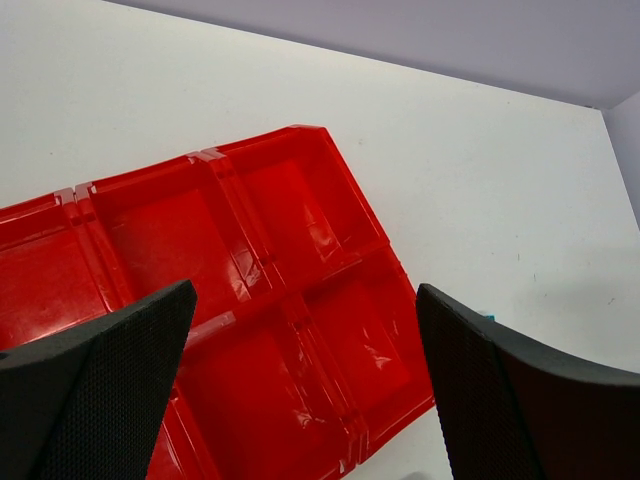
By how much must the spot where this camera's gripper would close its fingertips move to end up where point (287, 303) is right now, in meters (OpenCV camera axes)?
(-0.021, 0.035, 0.191)

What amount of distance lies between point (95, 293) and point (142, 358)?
0.967ft

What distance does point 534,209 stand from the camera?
58.8 cm

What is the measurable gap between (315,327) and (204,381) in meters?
0.122

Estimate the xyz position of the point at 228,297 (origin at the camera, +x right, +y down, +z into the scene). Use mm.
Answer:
(-92, 56, 398)

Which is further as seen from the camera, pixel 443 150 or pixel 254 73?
pixel 443 150

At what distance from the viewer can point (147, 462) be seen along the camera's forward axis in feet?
0.371

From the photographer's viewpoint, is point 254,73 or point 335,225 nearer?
point 335,225

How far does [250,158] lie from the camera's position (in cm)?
42.5

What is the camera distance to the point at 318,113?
0.507m

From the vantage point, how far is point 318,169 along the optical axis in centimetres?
43.3

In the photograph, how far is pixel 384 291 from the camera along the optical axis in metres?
0.417

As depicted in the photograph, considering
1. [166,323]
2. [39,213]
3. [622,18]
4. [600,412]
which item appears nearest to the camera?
[600,412]

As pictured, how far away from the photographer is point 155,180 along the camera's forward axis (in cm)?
37.6

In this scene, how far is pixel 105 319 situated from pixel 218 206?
11.17 inches

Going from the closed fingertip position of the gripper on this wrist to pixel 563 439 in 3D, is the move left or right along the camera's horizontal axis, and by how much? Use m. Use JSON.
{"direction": "right", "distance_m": 0.044}

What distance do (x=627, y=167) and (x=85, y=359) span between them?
87.9cm

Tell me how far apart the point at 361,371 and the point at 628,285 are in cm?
48.6

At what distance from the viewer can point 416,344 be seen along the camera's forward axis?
1.336 feet

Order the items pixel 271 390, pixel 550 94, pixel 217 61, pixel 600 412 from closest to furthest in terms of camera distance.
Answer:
pixel 600 412 < pixel 271 390 < pixel 217 61 < pixel 550 94

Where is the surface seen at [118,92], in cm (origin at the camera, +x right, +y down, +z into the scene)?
(-22.1, -16.5, 42.7)

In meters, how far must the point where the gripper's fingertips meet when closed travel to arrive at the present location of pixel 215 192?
0.246

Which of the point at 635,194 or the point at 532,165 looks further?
the point at 635,194

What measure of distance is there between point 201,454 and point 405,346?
232 millimetres

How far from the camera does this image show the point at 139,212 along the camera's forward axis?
393 millimetres

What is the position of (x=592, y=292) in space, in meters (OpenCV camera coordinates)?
(0.410, 0.075, 0.579)

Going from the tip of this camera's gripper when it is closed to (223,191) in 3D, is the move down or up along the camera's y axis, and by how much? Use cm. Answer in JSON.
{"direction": "up", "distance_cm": 6.3}
